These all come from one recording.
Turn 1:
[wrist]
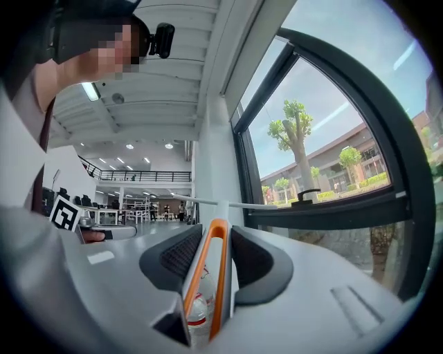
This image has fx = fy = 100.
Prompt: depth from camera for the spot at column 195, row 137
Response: 2302 mm.

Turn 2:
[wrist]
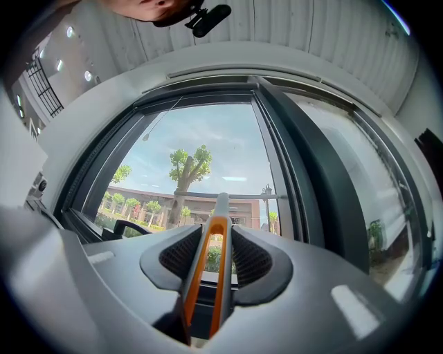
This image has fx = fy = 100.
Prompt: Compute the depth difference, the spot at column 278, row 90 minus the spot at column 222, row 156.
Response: 50 mm.

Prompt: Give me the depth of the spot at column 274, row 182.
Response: 253 mm.

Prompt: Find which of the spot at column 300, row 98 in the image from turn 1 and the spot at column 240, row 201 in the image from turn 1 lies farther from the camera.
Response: The spot at column 240, row 201 in the image from turn 1.

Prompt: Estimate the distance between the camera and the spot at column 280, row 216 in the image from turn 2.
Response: 199 mm.

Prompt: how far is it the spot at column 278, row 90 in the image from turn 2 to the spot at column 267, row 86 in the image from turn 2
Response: 92 mm.

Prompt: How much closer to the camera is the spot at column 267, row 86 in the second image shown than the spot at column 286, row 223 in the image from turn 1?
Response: 87 mm.

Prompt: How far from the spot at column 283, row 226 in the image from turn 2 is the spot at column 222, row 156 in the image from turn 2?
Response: 248 mm.

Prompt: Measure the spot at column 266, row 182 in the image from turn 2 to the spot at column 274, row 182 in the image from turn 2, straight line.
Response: 20 mm.

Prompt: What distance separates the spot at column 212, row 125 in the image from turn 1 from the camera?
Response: 1051 mm.

